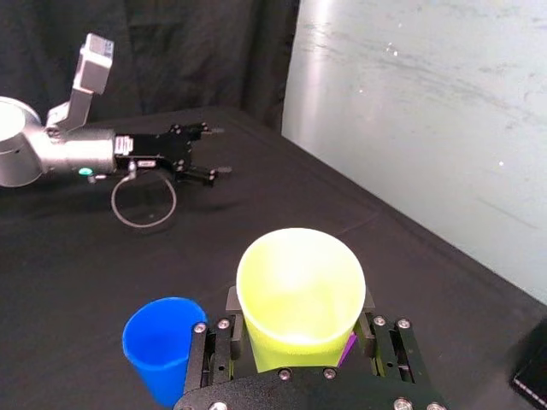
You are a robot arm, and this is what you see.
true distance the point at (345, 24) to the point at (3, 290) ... 92.0 centimeters
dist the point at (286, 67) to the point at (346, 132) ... 26.1 centimeters
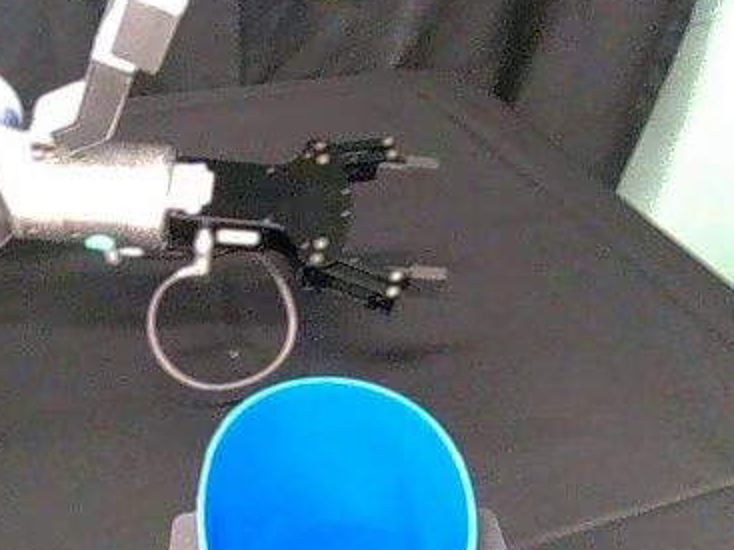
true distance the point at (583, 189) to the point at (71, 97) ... 46.0 centimeters
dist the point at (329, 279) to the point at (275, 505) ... 22.4 centimeters
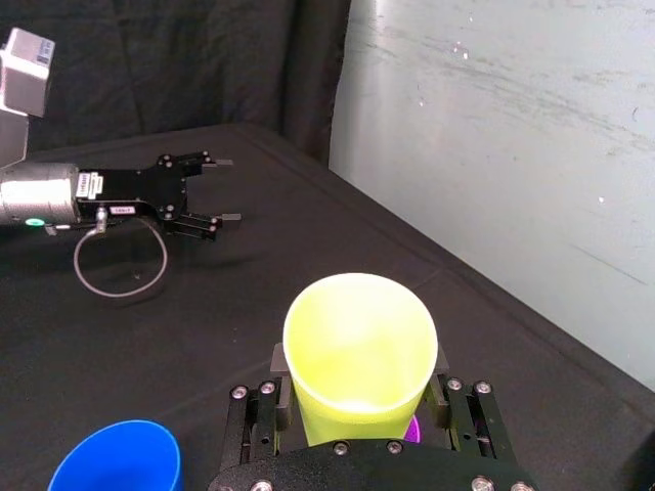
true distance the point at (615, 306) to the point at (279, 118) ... 74.3 centimeters
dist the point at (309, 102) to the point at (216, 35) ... 23.3 centimeters
